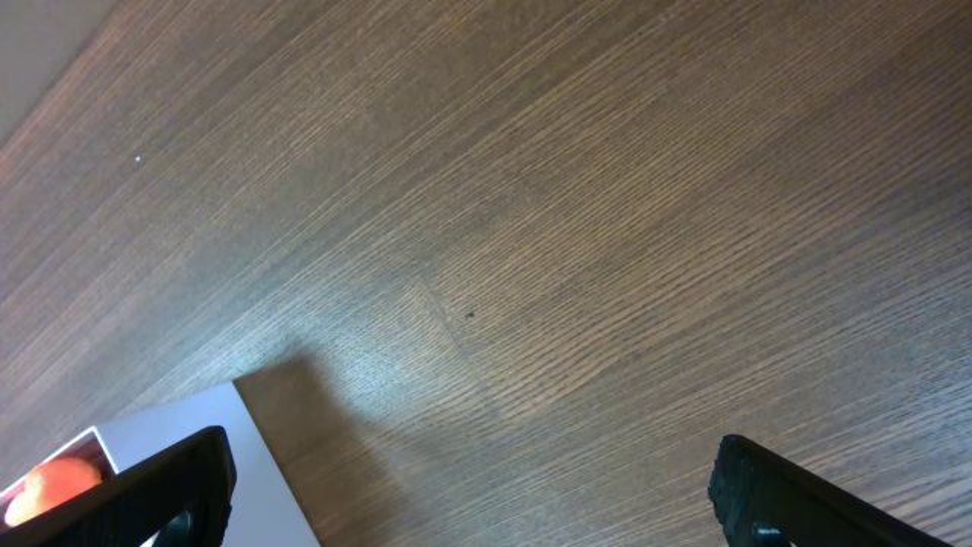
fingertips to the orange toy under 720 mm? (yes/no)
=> Yes
